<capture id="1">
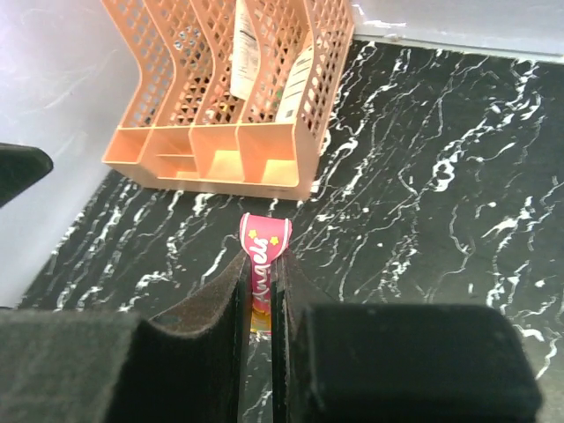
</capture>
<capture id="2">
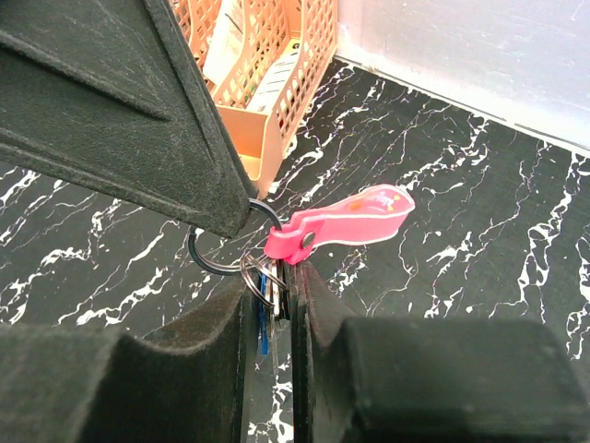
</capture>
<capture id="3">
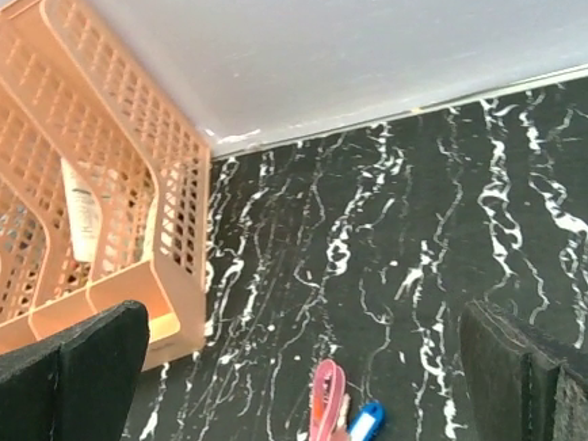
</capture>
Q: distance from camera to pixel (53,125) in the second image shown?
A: About 0.084 m.
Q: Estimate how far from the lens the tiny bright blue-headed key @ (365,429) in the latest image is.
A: Approximately 0.406 m.
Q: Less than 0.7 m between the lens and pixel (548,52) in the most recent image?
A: yes
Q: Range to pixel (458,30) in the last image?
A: About 0.547 m.
